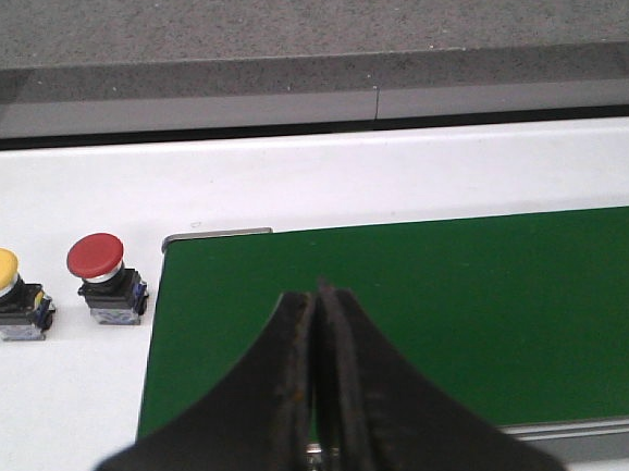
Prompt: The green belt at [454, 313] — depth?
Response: The depth is 342 mm.

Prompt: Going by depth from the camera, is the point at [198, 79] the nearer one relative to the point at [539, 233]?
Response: no

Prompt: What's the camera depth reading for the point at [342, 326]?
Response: Approximately 91 mm.

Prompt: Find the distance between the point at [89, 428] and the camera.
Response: I'd estimate 372 mm.

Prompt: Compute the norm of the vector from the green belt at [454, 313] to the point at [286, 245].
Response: 122 mm or so.

